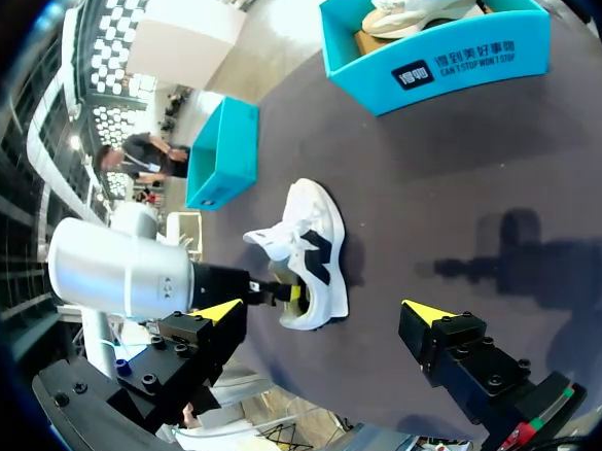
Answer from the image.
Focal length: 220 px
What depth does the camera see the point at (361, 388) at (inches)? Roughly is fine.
around 14 inches

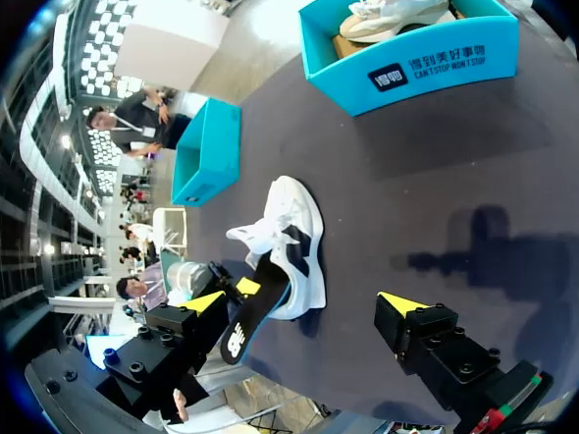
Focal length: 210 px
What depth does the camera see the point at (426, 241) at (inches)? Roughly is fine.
around 10 inches

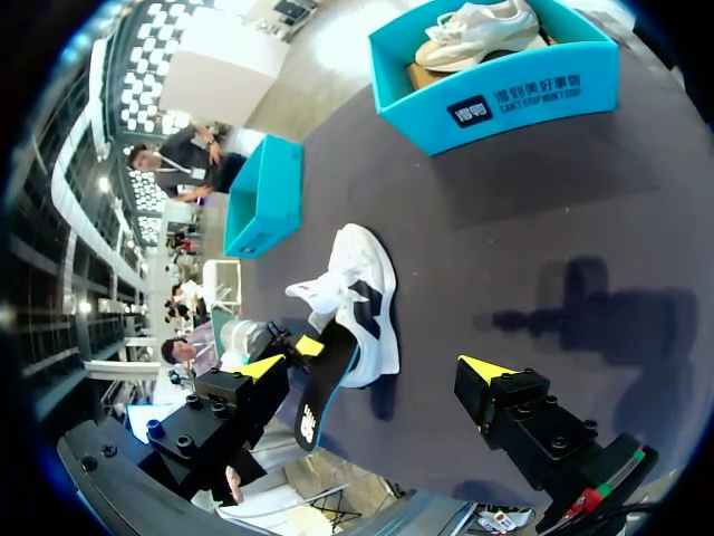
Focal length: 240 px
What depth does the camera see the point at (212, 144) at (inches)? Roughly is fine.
around 49 inches

